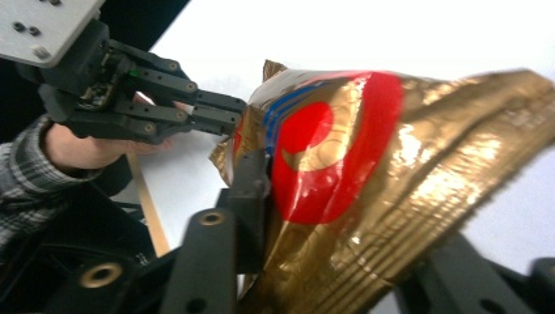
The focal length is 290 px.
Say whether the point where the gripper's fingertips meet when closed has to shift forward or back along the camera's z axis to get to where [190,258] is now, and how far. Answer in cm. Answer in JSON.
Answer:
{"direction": "back", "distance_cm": 4.9}

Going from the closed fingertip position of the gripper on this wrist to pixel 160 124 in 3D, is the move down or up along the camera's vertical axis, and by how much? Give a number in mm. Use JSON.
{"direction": "up", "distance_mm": 29}

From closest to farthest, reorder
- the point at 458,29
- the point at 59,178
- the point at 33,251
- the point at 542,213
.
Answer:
the point at 542,213, the point at 458,29, the point at 59,178, the point at 33,251

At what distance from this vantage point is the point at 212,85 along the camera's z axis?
11.05 inches

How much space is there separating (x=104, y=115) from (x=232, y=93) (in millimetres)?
104

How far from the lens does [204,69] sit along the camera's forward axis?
302mm

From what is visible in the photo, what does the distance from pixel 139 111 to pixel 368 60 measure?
16.2 cm

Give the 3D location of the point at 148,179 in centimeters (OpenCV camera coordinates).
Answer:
(-12.6, 2.3, 27.9)

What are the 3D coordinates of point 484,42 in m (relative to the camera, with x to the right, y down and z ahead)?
(0.113, -0.062, 0.154)

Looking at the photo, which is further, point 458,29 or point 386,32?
point 386,32

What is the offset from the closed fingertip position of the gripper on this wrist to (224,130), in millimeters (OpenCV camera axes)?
(-48, -26, 98)

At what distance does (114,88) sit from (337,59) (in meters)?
0.161

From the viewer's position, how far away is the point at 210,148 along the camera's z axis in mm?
244

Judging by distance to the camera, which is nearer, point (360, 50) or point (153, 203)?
point (360, 50)

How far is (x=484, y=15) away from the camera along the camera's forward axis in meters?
0.160

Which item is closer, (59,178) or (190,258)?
(190,258)

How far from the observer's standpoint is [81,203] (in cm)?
38.3

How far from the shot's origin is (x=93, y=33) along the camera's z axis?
19.4cm

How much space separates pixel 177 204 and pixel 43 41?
140 millimetres

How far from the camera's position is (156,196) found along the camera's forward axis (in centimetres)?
26.0

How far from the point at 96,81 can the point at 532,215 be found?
25.9 cm

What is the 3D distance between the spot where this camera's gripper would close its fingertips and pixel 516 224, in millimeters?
94

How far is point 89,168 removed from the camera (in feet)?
0.918

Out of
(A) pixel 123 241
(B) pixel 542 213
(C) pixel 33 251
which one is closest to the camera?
(B) pixel 542 213

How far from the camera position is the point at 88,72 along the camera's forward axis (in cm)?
19.1

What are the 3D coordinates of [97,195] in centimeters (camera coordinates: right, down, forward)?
(-25.1, 5.5, 39.6)

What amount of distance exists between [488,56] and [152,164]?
28.1 cm
